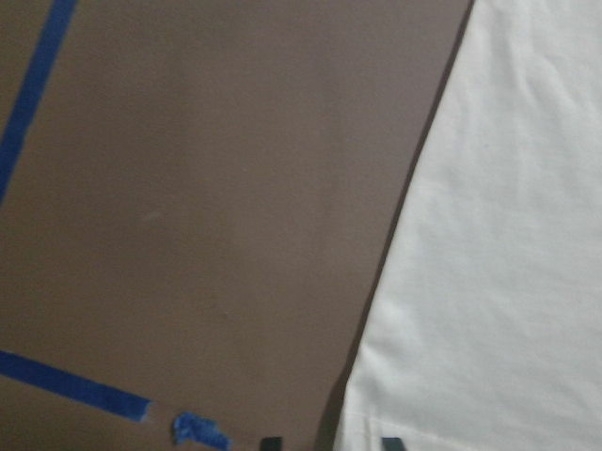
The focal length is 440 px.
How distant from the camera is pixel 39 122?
0.185 meters

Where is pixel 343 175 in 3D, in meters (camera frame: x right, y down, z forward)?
(0.018, -0.022, 0.183)

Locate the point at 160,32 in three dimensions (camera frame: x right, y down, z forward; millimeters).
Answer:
(-60, -83, 186)

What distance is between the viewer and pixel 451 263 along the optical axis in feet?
0.595

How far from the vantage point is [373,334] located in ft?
0.592

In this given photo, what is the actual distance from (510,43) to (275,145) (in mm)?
108

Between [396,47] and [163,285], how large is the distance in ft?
0.459

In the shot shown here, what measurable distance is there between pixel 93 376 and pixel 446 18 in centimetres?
21.1

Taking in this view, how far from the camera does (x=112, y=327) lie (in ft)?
0.598

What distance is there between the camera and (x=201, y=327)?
18.2 centimetres

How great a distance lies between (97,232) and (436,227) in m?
0.142

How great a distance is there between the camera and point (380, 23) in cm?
18.5

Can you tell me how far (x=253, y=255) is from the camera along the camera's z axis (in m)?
0.183

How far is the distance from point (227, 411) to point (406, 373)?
0.076 metres

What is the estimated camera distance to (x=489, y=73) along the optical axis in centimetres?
18.3

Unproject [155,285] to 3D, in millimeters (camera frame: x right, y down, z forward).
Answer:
(-61, 24, 183)

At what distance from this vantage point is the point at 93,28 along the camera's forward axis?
0.186 metres

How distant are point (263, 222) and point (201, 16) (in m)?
0.092
